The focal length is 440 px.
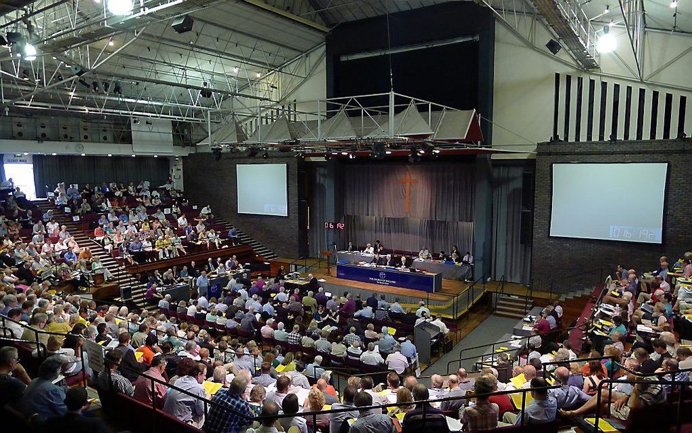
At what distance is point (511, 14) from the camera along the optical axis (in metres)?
16.1

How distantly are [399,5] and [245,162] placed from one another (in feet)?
35.3

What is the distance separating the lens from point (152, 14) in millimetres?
8320

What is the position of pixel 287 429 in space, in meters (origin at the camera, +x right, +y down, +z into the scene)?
(-0.58, 2.11, 4.37)

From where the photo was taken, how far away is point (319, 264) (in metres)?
20.7

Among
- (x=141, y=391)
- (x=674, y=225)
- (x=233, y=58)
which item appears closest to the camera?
(x=141, y=391)

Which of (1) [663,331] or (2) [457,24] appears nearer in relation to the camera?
(1) [663,331]

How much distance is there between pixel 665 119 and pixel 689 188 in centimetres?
227

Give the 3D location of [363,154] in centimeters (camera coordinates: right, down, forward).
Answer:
(74, -257, 1820)

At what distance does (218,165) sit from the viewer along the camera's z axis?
24.2 m

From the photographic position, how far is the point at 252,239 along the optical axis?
2312 centimetres

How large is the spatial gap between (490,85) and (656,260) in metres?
8.17

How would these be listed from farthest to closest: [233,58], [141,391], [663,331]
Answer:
[233,58], [663,331], [141,391]

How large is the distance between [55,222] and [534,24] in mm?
19565

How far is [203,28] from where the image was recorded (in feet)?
54.5

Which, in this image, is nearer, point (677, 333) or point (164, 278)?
point (677, 333)

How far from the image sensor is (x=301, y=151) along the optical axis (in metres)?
17.8

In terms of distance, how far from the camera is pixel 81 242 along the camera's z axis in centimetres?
1741

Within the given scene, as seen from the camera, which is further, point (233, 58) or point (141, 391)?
point (233, 58)

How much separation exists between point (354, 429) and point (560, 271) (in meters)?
13.6

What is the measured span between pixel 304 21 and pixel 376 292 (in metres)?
11.2

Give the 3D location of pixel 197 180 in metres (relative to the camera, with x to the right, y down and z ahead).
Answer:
(-8.52, -2.08, 25.20)

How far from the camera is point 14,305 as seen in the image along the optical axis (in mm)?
8133
